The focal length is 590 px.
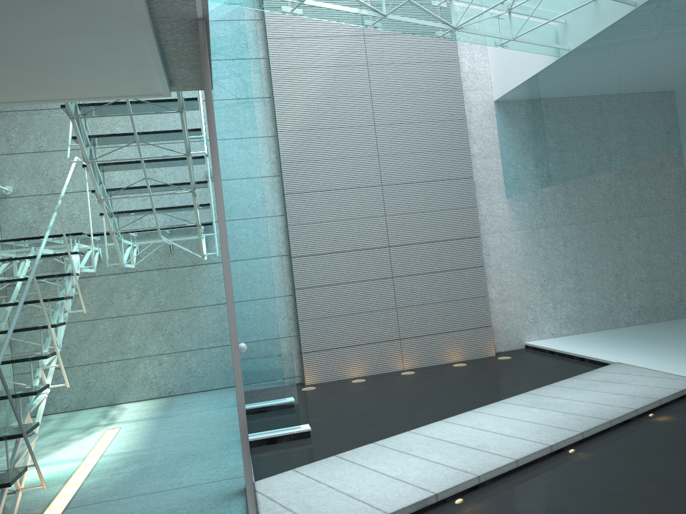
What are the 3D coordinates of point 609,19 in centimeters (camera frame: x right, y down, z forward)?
(204, -167, 456)

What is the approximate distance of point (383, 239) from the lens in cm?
597

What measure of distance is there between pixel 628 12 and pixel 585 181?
8.57 ft

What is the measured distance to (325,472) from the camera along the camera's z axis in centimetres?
307

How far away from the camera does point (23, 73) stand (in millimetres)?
2478

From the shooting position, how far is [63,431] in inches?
185

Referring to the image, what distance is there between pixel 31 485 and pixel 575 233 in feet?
18.4

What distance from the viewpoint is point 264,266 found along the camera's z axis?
401 centimetres

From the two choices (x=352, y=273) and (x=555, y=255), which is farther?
(x=555, y=255)

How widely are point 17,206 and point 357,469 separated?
13.7 ft

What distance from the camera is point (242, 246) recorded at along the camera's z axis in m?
3.99

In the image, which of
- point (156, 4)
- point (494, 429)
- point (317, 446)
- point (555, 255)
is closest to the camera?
point (156, 4)

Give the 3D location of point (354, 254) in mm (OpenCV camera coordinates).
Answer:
(117, 181, 5902)

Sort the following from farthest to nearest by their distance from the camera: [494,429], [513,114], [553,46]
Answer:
[513,114] > [553,46] > [494,429]

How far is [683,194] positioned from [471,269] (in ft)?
9.44

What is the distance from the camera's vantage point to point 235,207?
4004mm

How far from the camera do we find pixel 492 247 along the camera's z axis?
639cm

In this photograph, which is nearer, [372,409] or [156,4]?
[156,4]

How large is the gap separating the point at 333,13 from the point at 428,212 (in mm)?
2669

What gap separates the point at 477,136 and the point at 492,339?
218 cm

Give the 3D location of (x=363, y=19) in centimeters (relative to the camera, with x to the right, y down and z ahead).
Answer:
(14, -148, 404)

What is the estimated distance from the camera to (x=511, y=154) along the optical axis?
6261mm

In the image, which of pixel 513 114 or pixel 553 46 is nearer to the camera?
pixel 553 46
